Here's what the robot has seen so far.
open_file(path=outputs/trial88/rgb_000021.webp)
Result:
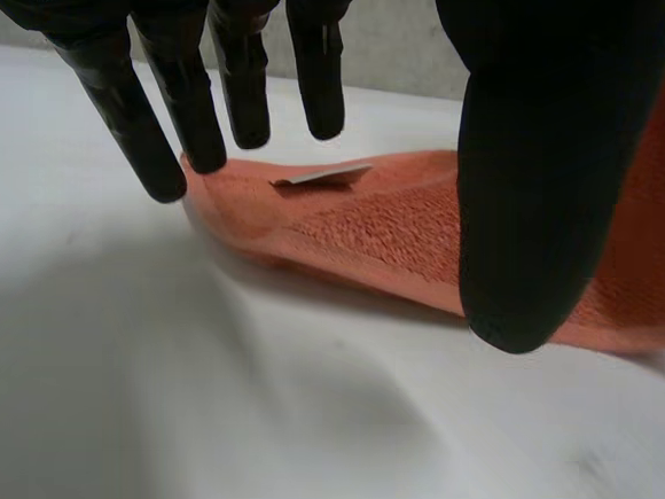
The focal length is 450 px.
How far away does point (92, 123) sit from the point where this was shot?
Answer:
43.6 cm, roughly.
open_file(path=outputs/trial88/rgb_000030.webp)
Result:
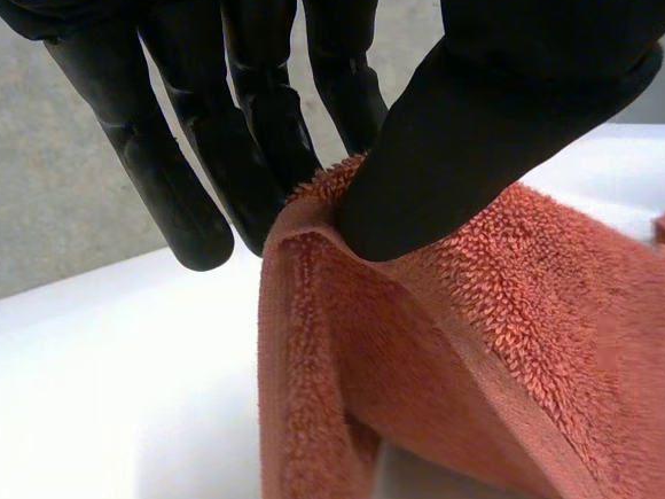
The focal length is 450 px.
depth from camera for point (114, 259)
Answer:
It's about 67.2 cm away.
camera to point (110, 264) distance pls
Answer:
66.9 cm or so.
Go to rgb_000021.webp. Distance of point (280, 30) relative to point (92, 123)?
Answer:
Estimated: 34.9 cm.
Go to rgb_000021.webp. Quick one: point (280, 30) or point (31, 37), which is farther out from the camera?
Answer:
I'd go with point (280, 30).
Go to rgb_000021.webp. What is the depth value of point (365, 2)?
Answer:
I'd say 71.3 cm.
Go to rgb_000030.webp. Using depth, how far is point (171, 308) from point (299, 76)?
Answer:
It comes to 41.4 cm.
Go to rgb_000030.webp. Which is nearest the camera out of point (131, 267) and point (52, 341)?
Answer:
point (52, 341)
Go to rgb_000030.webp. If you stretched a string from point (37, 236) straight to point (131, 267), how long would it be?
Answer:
About 13.5 cm.
